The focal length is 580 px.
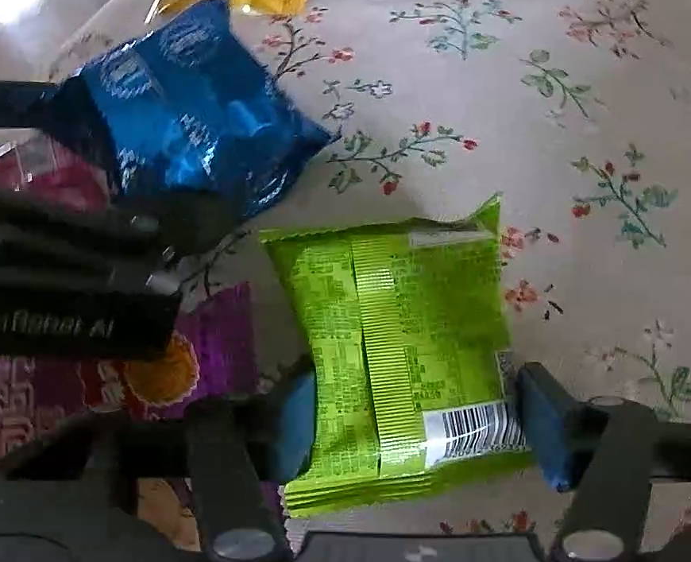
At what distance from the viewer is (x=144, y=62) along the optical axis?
169 millimetres

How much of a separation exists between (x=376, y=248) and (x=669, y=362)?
9.4 centimetres

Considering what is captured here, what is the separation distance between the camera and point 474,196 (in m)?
0.193

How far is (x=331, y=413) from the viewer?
13.1cm

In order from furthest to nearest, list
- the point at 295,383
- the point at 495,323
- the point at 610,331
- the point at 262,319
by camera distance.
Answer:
the point at 262,319 → the point at 610,331 → the point at 495,323 → the point at 295,383

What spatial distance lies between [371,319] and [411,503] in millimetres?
51

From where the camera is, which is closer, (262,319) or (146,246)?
(146,246)

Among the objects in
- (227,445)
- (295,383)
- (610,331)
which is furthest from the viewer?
(610,331)

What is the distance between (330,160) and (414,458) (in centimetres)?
11.8

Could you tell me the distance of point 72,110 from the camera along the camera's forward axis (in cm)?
16.8

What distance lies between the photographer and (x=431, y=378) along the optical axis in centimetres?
13.3

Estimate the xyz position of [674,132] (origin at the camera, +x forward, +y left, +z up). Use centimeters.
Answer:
(19.4, -12.4, 5.5)

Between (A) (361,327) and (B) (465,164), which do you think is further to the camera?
(B) (465,164)

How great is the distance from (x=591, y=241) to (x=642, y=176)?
0.119 ft

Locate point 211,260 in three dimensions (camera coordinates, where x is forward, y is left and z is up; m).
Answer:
(0.197, 0.045, 0.007)

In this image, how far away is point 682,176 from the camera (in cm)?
18.4

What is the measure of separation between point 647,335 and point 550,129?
0.085 meters

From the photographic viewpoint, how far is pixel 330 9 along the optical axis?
0.837ft

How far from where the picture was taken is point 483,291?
141mm

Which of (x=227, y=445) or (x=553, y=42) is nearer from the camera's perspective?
(x=227, y=445)

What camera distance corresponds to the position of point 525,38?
229 millimetres

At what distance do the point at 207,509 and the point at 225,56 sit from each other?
0.148m

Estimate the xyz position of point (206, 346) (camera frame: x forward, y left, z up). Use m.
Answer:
(0.182, 0.044, -0.021)
